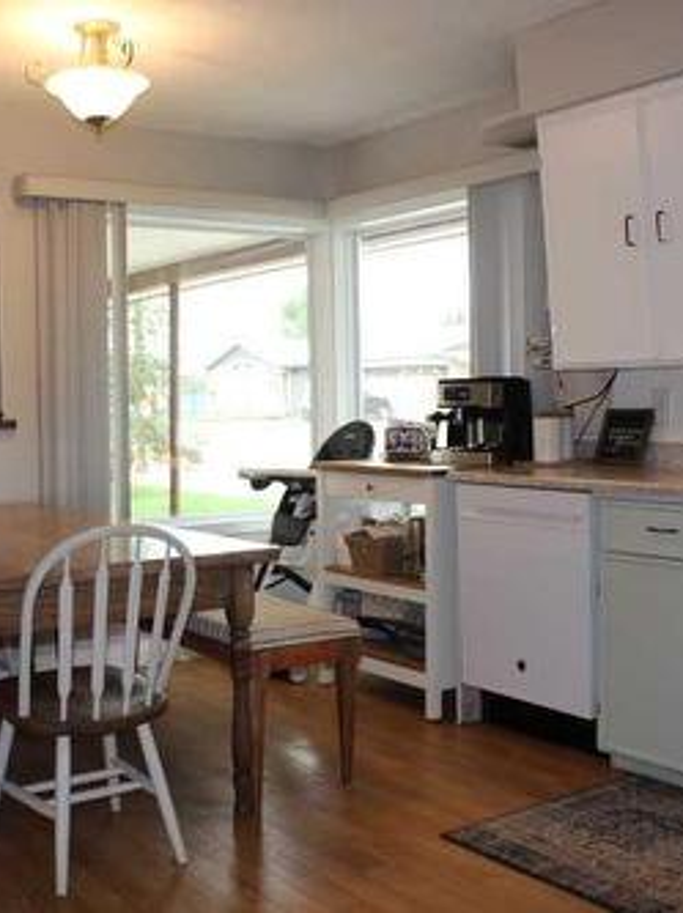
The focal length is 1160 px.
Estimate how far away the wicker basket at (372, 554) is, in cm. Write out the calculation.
Opposite edges: (346, 547), (407, 547)
Real size ≈ 22.2 cm
Apparent size = 407 - 346 = 61 px
Depth = focal length × real size / apparent size = 1160 × 22.2 / 61 = 422.2 cm
